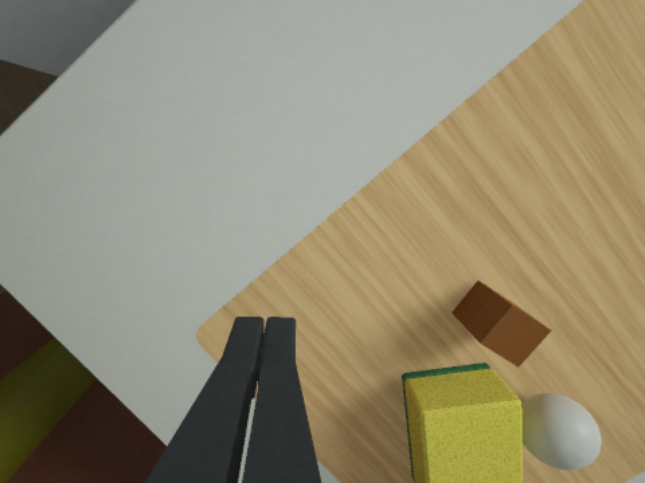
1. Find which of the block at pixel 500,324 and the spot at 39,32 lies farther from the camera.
In terms of distance to the camera, between the block at pixel 500,324 and the spot at 39,32 the larger belongs to the spot at 39,32.
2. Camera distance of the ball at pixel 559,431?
The estimated depth of the ball at pixel 559,431 from the camera is 23.2 cm.
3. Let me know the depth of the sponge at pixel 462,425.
From where the picture was taken, the sponge at pixel 462,425 is about 22.2 cm away.
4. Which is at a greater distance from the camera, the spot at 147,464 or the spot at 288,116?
As for the spot at 147,464 and the spot at 288,116, the farther away is the spot at 147,464.
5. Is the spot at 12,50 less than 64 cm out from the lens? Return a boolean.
True
